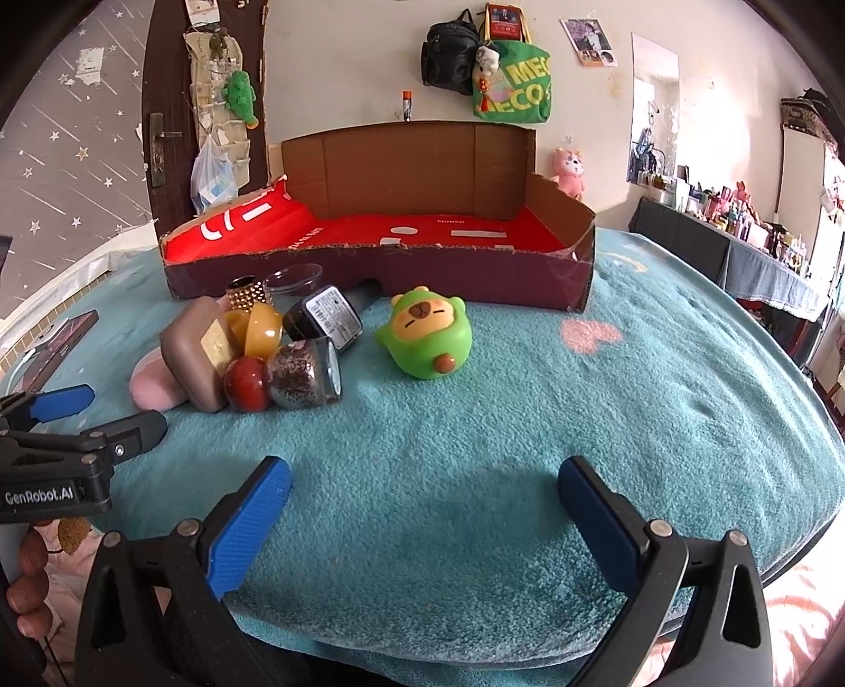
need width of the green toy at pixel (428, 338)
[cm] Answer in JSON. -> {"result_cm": 4.1}
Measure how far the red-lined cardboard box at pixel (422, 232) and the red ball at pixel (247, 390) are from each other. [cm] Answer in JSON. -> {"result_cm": 29.6}
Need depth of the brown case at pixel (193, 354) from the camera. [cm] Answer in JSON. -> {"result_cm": 11.6}
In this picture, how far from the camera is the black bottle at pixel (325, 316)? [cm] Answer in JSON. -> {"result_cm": 15.8}
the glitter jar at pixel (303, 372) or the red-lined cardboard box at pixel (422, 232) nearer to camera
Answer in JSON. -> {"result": "glitter jar"}
